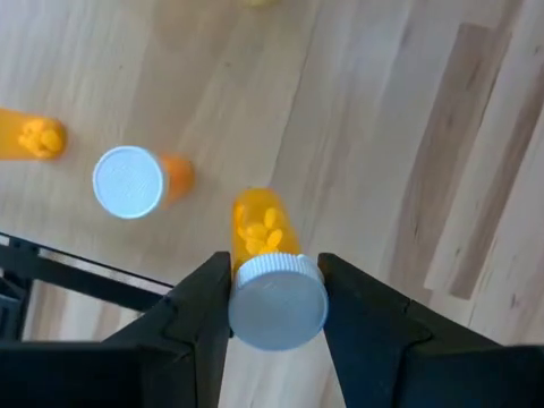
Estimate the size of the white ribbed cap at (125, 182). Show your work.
Physical size ≈ 2.7 cm
Endpoints: (93, 182), (167, 182)
Apparent size = 167 - 93 = 74 px
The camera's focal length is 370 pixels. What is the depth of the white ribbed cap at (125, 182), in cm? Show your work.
Depth = focal length * physical size / apparent size = 370 * 2.7 / 74 = 13.5 cm
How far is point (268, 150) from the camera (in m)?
0.186
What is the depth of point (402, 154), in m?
0.324
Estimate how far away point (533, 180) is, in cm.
31.7
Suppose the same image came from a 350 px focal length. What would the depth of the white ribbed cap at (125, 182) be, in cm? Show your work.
Depth = focal length * physical size / apparent size = 350 * 2.7 / 74 = 12.8 cm
